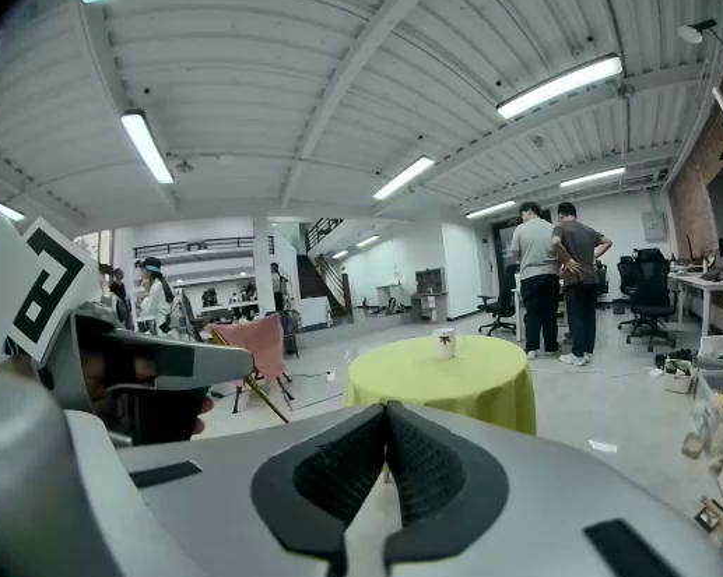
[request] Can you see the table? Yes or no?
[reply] Yes
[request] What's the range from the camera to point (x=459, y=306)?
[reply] 520 centimeters
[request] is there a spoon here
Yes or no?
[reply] No
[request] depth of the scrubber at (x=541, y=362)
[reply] No scrubber visible
